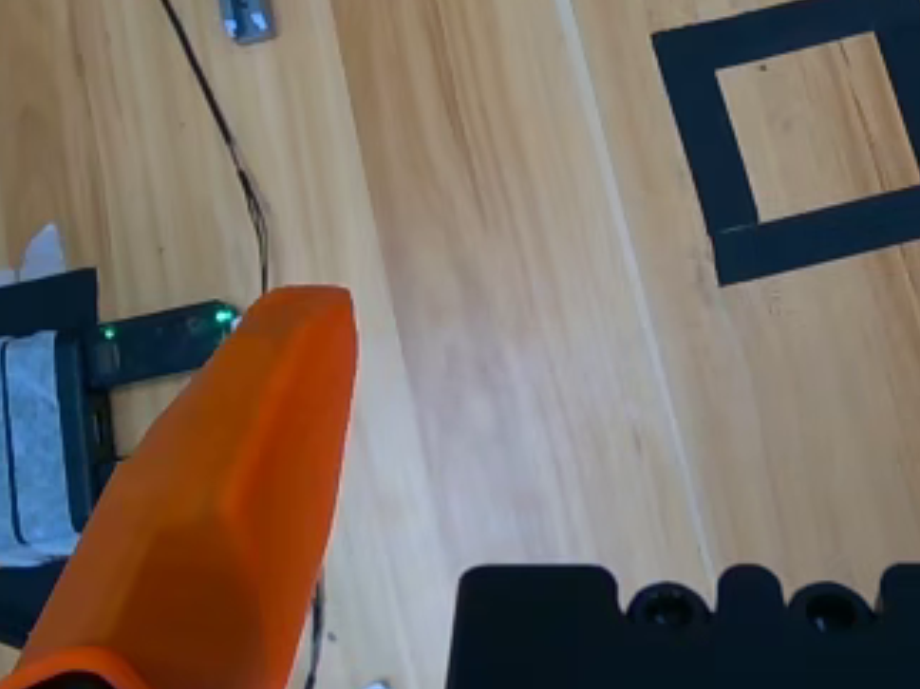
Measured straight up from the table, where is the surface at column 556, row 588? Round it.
32 cm
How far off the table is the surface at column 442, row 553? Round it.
0 cm
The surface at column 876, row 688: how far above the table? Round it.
33 cm
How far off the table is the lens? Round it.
41 cm
